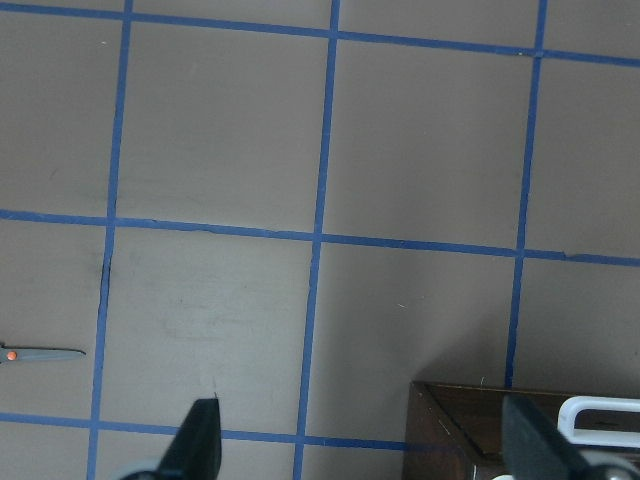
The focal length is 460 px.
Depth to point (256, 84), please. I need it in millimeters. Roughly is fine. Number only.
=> 543
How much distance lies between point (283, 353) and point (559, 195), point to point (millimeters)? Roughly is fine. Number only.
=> 378
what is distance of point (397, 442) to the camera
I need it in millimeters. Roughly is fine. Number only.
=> 548
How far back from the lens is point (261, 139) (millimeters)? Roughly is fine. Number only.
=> 543
